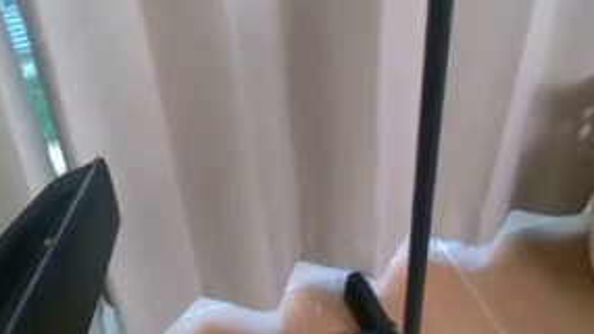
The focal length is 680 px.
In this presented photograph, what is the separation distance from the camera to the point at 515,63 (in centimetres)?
93.1

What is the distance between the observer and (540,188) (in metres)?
1.165

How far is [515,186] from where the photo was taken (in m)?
1.141

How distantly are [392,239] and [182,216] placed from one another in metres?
0.346

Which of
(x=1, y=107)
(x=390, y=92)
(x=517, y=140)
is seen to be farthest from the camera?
(x=517, y=140)

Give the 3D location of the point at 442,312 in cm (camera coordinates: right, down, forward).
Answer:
(23.4, 23.2, 107.7)

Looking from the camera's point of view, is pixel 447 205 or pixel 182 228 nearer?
pixel 182 228

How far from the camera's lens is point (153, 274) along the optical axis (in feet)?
3.123

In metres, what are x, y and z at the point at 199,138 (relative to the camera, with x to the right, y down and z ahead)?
(-0.122, -0.035, 0.870)

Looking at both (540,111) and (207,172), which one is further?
(540,111)

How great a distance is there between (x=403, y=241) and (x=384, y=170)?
0.222 metres

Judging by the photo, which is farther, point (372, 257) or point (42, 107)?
point (372, 257)

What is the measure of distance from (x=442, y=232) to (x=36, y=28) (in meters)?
0.730

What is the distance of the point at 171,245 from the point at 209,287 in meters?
0.120

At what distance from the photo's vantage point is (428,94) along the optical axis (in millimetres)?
671

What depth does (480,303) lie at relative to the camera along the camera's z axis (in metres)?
1.085

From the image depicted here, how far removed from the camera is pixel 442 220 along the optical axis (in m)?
1.140

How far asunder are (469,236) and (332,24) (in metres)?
0.476

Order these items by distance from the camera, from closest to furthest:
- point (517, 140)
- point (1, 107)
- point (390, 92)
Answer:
point (1, 107), point (390, 92), point (517, 140)

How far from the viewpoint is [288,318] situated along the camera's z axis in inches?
42.59

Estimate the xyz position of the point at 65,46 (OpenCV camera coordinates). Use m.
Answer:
(-0.235, -0.122, 0.714)

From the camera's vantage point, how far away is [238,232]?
0.954 meters

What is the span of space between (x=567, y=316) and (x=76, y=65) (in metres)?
0.810
